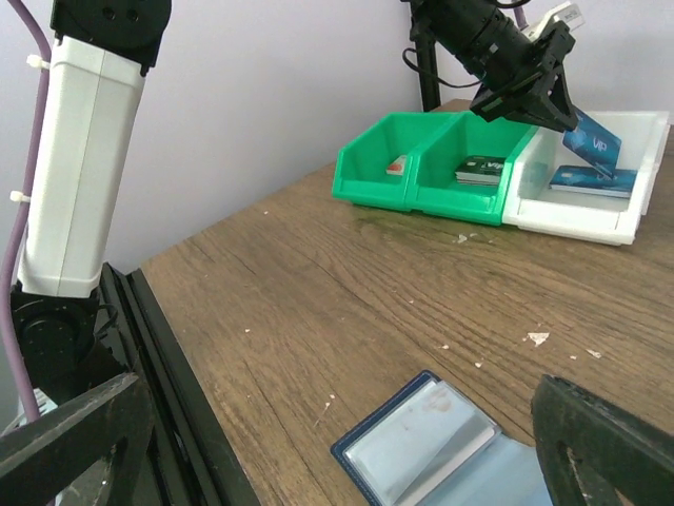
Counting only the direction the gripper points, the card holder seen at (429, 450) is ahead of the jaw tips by 13.0 cm.
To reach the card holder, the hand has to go right.
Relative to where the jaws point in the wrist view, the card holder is 17.5 cm down.
